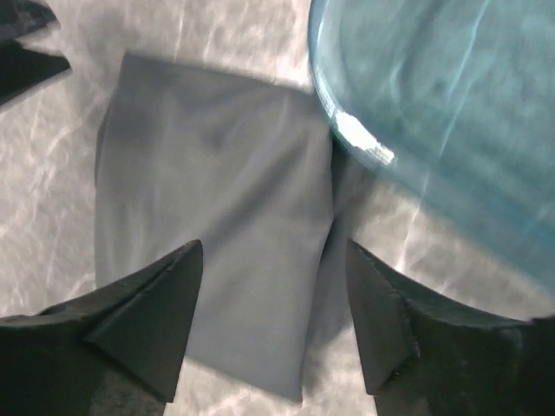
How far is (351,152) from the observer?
155 mm

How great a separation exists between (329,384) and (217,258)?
0.131m

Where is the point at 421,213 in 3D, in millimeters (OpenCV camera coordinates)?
(89, 5, 219)

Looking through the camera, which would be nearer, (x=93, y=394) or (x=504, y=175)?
(x=93, y=394)

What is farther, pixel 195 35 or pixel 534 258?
pixel 195 35

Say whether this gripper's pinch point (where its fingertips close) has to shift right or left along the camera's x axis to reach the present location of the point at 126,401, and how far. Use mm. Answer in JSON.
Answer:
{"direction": "left", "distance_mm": 33}

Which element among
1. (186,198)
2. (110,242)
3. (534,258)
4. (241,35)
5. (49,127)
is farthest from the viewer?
(49,127)

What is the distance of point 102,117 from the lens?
33.4 centimetres

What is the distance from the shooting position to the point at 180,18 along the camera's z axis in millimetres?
289

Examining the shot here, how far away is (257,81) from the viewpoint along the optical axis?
0.262 metres

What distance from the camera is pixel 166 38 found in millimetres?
296

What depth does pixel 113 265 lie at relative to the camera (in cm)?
33.8

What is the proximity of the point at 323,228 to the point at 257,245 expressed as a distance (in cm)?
6.3

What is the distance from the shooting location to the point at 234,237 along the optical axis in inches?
10.98

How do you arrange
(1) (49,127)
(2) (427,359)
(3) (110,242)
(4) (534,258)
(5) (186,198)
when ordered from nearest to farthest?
(2) (427,359) → (4) (534,258) → (5) (186,198) → (3) (110,242) → (1) (49,127)

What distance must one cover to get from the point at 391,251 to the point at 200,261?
0.447 feet

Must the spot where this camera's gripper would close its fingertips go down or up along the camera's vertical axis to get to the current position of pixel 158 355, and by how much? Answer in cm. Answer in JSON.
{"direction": "down", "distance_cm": 2.5}

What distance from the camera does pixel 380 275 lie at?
0.330 ft

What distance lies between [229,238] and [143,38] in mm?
199

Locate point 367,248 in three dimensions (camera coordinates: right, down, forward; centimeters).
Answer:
(5.7, 2.9, 23.5)

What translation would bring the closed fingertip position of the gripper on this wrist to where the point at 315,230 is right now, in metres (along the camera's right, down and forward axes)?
(0.027, -0.002, 0.090)

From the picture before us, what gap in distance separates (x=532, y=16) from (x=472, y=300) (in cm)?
16.8

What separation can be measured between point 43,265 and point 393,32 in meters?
0.427

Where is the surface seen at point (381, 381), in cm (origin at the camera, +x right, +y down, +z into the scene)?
(2.6, 4.8, 9.2)

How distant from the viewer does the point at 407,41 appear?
21.7 cm

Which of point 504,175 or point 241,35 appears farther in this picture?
point 241,35

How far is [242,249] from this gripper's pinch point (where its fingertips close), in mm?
131
